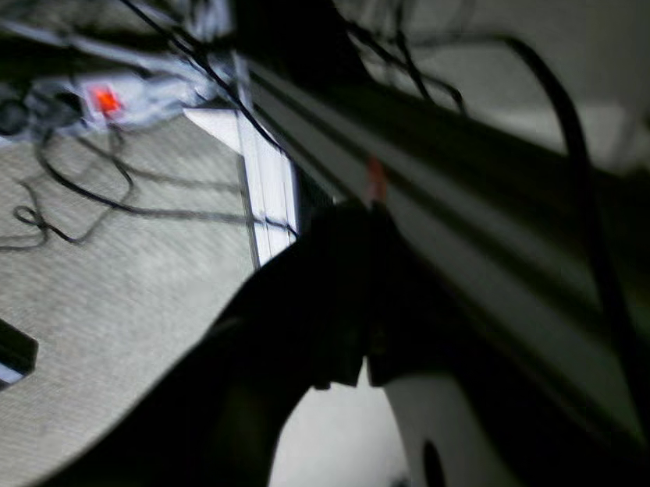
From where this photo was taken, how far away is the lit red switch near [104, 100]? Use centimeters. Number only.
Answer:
41
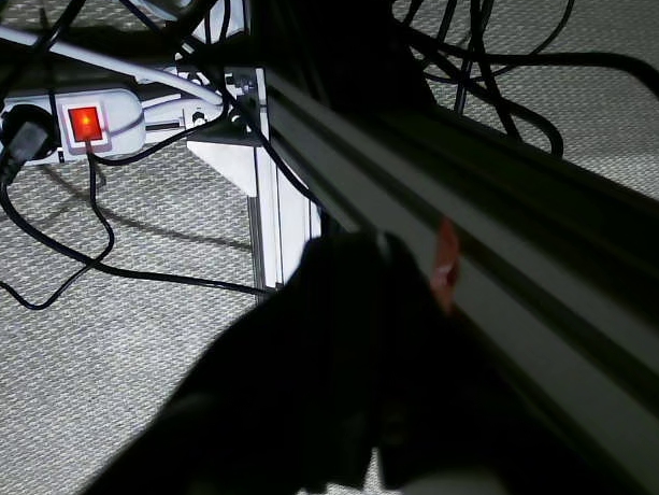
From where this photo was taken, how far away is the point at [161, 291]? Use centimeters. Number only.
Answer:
54
